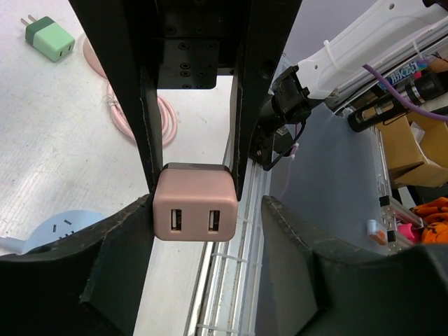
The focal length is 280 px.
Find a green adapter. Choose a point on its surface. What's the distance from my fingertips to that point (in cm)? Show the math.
Where the fingertips would meet: at (208, 201), depth ≈ 14.9 cm
Green adapter: at (44, 34), depth ≈ 35.9 cm
Forward = object depth - fingertip depth = 35.9 - 14.9 = 21.0 cm
Right of the fingertips ≈ -22.5 cm
Down from the fingertips ≈ -19.6 cm
Total distance = sqrt(forward^2 + right^2 + down^2) = sqrt(21.0^2 + (-22.5)^2 + (-19.6)^2) = 36.5 cm
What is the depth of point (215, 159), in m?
0.485
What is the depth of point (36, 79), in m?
0.358
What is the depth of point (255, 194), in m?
0.513
